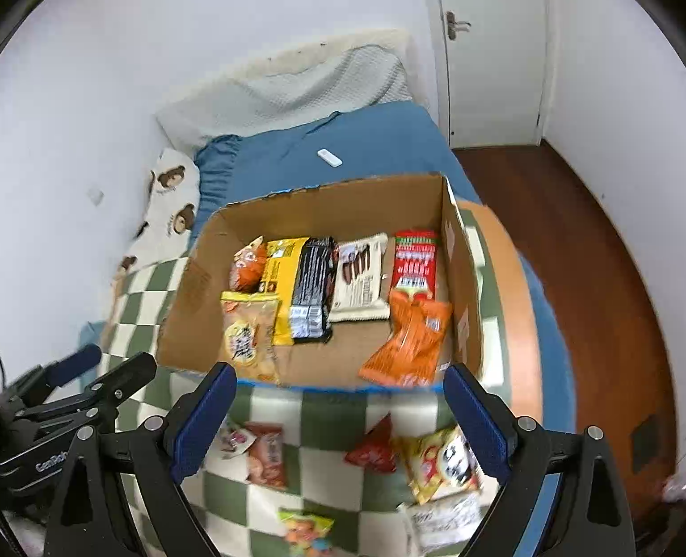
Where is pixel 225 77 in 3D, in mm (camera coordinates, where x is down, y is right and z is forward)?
(-1116, -639, 1120)

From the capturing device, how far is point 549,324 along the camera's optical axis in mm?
262

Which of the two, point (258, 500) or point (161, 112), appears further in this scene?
point (161, 112)

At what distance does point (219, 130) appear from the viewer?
1366mm

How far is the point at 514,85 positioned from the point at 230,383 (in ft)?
6.82

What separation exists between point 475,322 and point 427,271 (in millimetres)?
143

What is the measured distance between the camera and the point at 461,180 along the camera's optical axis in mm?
899

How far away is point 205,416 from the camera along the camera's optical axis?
0.252 feet

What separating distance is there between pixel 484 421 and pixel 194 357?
0.34m

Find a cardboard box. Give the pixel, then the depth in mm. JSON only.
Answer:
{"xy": [194, 276], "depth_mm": 338}

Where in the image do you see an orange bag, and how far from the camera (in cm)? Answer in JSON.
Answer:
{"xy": [408, 343], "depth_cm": 27.0}

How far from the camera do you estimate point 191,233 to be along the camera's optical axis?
1084 mm

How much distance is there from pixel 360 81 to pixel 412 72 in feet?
0.97

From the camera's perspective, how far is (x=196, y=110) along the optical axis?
1.24 meters

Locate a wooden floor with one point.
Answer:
(587, 276)

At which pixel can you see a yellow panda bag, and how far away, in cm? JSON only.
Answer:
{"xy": [444, 463], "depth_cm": 19.9}

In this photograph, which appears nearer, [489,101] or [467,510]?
[467,510]

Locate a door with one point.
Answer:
(489,61)

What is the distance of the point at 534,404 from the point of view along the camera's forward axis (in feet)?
0.73

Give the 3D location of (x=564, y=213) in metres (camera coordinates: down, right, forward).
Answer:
(-0.413, 1.352, 1.250)

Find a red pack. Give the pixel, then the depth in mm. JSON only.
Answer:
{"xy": [375, 450], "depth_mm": 234}

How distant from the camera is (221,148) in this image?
53.72 inches

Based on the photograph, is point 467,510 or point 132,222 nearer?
point 467,510
